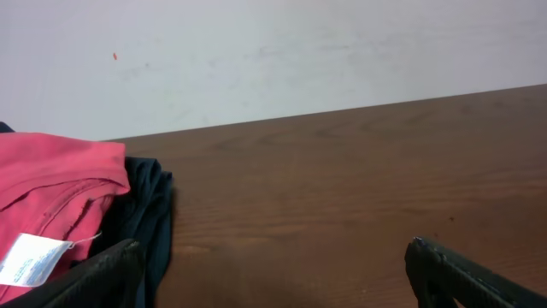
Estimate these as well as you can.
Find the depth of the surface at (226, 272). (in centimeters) 28.7 cm.
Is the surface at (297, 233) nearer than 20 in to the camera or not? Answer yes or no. Yes.
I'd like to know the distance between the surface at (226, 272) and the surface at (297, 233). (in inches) 3.6 in.
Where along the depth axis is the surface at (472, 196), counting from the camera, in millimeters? 361 mm.
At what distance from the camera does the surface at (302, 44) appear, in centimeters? 55.9 cm.
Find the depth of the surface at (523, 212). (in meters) 0.330 m.
